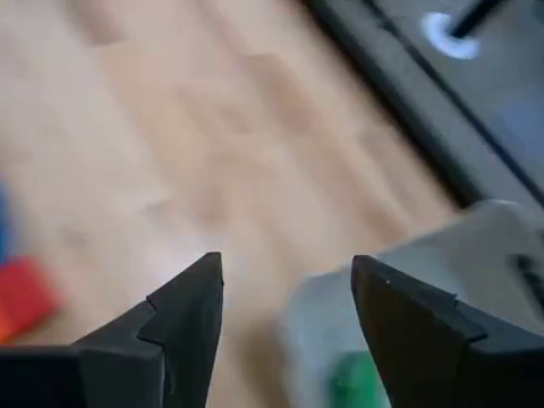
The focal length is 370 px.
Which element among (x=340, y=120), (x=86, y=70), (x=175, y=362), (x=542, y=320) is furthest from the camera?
(x=340, y=120)

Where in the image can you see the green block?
[355, 380]

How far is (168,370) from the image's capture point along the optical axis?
2.42 inches

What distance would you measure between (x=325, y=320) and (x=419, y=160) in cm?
18.6

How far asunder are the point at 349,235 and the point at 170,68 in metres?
0.21

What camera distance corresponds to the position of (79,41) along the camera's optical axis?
0.30 metres

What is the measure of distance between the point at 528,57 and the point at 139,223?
2358 mm

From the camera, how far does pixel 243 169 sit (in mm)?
301

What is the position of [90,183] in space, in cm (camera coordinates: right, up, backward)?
(-13.2, 1.5, -26.0)

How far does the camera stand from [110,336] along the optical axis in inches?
2.37

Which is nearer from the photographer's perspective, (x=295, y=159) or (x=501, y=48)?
(x=295, y=159)

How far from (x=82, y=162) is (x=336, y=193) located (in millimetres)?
203

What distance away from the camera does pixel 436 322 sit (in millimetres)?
65

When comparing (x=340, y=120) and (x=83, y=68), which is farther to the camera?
(x=340, y=120)

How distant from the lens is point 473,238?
28.7 centimetres

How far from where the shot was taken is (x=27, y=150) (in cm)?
25.6

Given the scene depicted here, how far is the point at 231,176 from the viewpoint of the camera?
11.64 inches

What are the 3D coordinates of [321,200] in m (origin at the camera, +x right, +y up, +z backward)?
(0.041, 0.003, -0.311)
